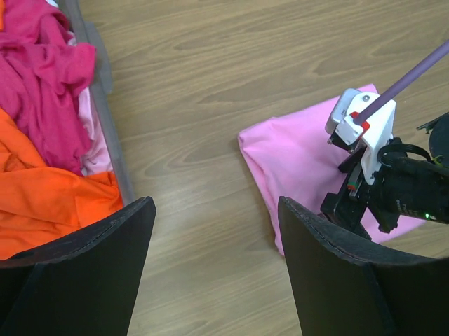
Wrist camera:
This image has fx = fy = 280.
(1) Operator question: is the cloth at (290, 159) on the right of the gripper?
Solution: Yes.
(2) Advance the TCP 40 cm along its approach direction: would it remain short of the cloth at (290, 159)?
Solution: No.
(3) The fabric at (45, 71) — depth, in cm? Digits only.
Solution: 29.8
